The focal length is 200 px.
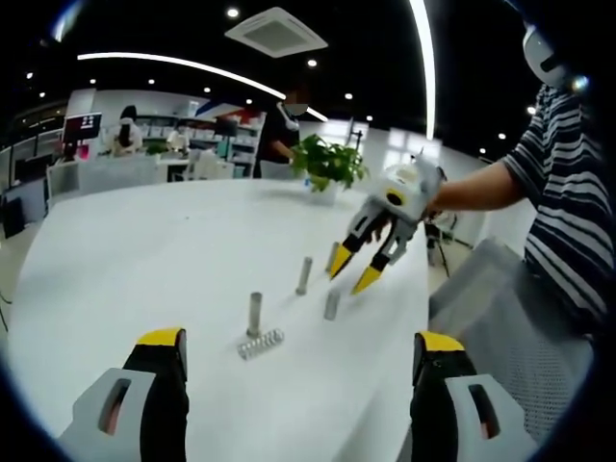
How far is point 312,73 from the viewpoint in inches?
121.84

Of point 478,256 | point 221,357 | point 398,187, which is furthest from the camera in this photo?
point 478,256

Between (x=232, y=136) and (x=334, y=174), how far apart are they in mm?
3309

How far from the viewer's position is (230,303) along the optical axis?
0.804 feet

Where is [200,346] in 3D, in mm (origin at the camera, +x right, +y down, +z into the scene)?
(-109, 112, 169)

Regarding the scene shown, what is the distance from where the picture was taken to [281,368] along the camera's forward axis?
0.17 metres

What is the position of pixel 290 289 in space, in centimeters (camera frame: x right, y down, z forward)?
(-2.4, 7.7, 30.4)

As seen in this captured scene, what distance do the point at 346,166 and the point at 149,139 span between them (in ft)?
14.88

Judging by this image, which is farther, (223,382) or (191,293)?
(191,293)

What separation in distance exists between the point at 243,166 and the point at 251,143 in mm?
660

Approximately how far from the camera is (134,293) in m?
0.20

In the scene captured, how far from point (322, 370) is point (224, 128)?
160.59 inches

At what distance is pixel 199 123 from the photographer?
3.78 metres

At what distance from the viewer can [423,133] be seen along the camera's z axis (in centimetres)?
364.4

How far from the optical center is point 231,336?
0.20m

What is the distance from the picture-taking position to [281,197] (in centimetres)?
94.5

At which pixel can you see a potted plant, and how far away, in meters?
(329, 164), 0.899 meters

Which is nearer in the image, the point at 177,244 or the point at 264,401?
the point at 264,401
